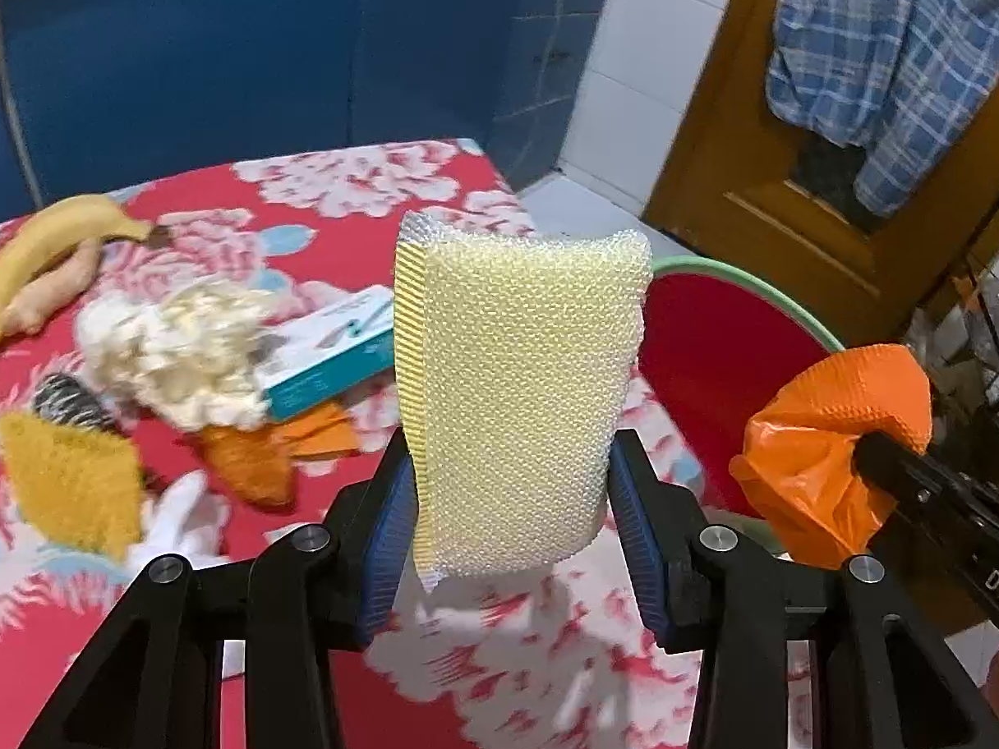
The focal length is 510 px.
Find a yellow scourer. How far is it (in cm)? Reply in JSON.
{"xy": [515, 336], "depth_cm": 10.0}
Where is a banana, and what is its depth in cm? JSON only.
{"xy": [95, 221], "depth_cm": 25.0}
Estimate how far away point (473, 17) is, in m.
0.77
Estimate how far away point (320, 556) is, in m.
0.07
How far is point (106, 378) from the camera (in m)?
0.17
